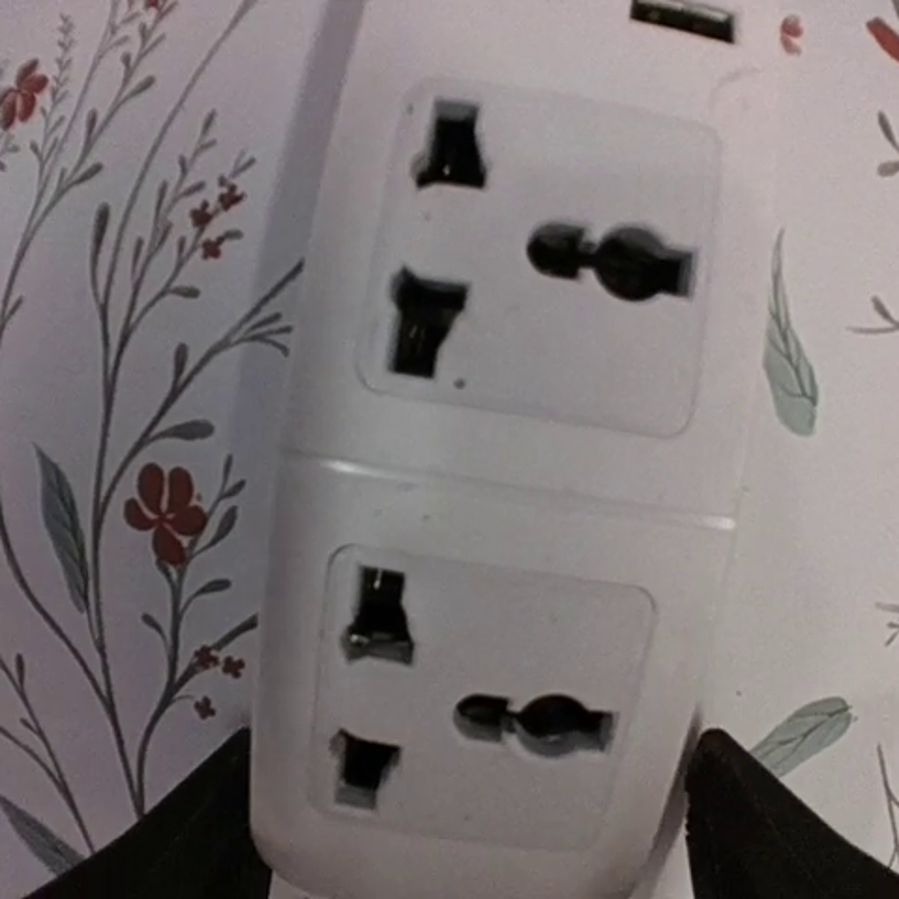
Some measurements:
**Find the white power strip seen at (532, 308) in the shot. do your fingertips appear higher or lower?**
Lower

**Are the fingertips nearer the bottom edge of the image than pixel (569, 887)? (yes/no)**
No

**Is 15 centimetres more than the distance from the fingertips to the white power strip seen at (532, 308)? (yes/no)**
Yes

